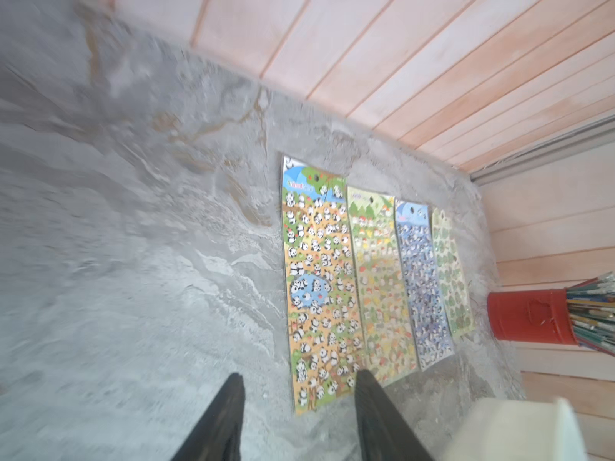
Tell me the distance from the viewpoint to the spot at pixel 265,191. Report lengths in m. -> Roughly 0.240 meters.
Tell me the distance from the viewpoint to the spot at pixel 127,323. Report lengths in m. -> Roughly 0.156 meters.
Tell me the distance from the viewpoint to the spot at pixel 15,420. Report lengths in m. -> Roughly 0.121 meters.
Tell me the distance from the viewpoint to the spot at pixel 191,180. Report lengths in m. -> Roughly 0.199 meters.
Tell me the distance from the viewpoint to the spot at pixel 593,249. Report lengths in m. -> Roughly 0.532 meters.
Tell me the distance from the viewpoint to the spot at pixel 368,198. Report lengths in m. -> Roughly 0.335 meters.
